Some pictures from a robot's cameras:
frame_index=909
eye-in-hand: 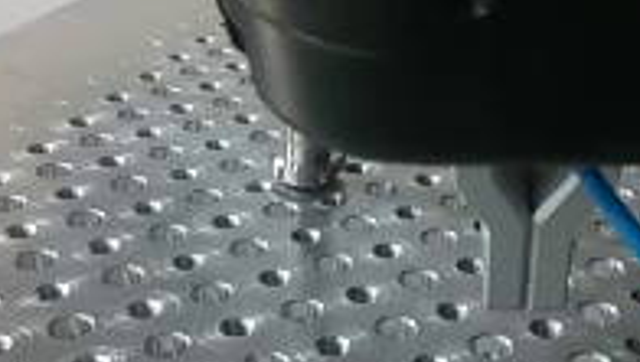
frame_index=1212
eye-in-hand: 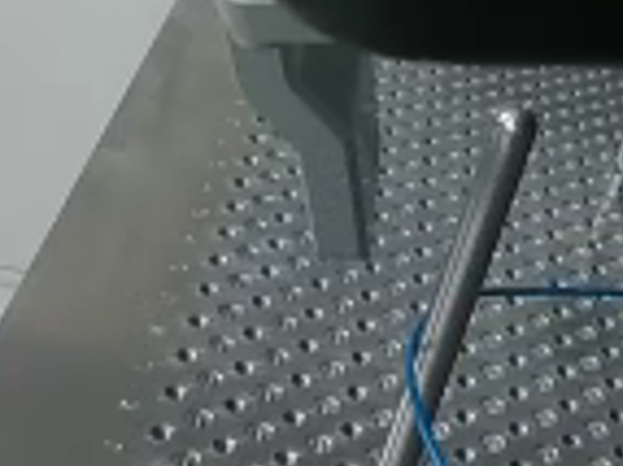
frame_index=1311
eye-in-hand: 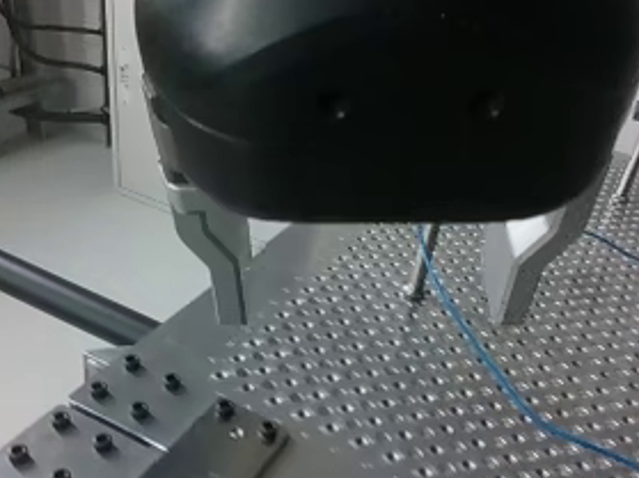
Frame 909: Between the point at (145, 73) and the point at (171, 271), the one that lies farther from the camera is the point at (145, 73).
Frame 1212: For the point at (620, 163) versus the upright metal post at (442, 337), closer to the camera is the upright metal post at (442, 337).
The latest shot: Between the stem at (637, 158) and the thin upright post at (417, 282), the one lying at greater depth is the stem.
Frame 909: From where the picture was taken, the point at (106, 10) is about 0.385 m away.
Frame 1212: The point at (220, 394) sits 0.458 m from the camera.
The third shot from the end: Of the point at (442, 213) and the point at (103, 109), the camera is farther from the point at (103, 109).
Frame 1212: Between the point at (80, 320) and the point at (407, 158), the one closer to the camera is the point at (80, 320).
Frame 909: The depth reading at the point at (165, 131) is 0.287 m.
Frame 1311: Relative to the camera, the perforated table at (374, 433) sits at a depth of 0.413 m.
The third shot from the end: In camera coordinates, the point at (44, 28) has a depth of 0.366 m.
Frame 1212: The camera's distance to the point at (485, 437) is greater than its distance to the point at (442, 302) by 0.110 m.
